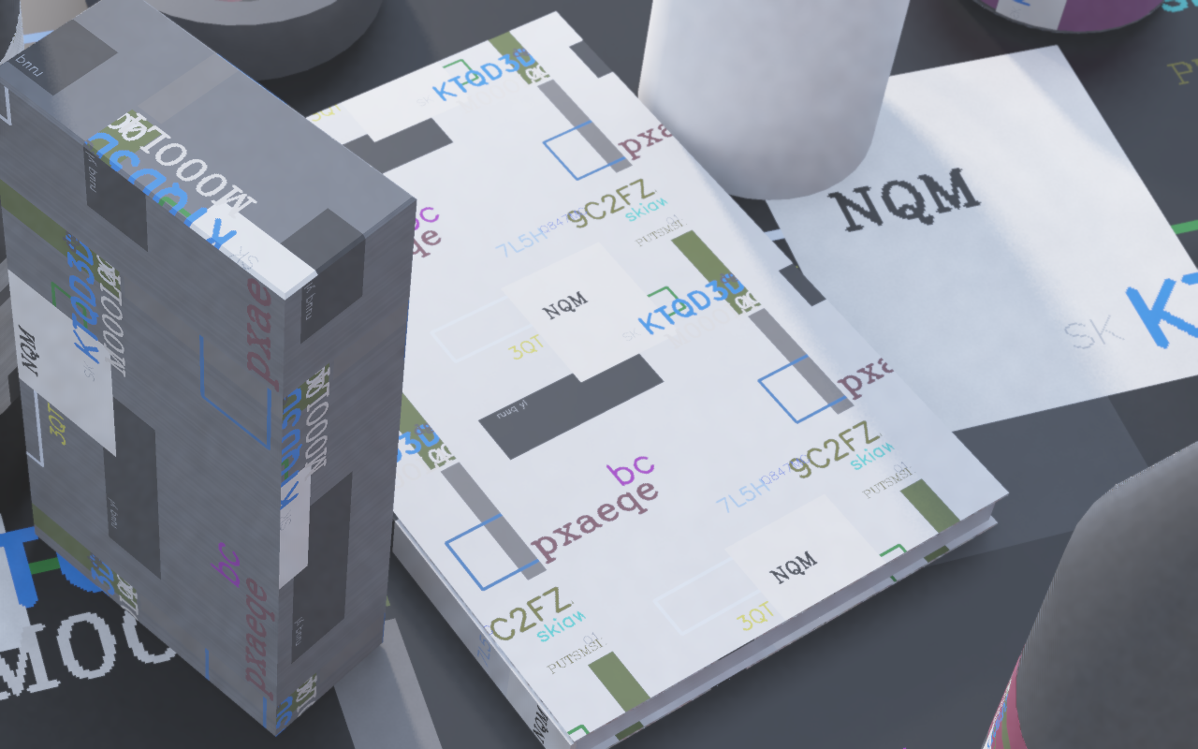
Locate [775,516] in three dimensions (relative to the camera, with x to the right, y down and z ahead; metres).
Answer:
(0.047, 0.038, 0.721)

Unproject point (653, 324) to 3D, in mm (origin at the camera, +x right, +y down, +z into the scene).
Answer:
(15, -14, 759)

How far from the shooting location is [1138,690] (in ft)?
1.589

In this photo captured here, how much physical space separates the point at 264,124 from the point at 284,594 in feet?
0.396

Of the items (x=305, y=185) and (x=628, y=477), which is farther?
(x=628, y=477)

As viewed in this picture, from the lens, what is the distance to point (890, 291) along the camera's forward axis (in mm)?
796

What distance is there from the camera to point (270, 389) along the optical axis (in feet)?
1.877

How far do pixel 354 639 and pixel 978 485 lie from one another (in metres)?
0.178

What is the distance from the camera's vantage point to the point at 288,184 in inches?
22.21

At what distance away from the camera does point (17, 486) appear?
0.714 m

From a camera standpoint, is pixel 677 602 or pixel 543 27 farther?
pixel 543 27

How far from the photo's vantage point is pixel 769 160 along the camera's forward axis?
80.0cm

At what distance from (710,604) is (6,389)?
0.190 meters

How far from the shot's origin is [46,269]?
61.2 cm

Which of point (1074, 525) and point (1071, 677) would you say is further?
point (1074, 525)

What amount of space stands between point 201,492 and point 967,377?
0.253 m

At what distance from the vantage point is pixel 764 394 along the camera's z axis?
74.7 centimetres

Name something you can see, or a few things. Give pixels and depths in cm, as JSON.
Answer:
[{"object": "box", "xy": [205, 350], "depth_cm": 58.2}]
